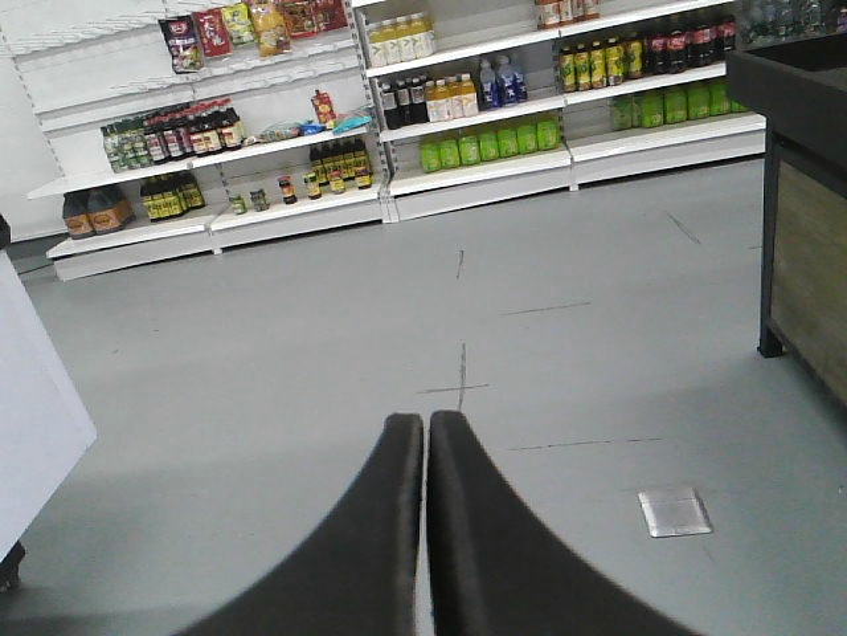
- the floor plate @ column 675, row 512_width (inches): 4.6
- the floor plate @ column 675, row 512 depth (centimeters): 129.3
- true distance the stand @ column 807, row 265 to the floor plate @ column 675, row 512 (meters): 0.581
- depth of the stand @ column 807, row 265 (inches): 54.0
